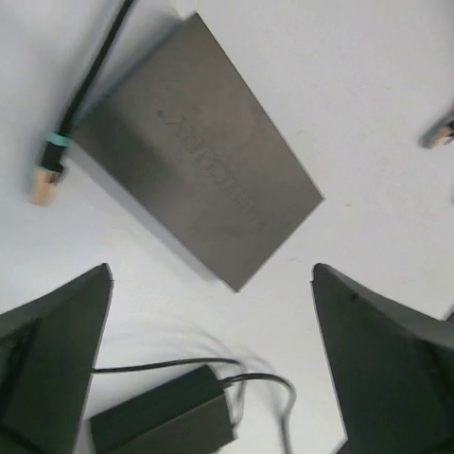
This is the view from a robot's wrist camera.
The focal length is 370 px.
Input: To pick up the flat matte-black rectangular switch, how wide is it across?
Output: 9.9 cm
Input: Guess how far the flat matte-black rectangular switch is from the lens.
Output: 23.3 cm
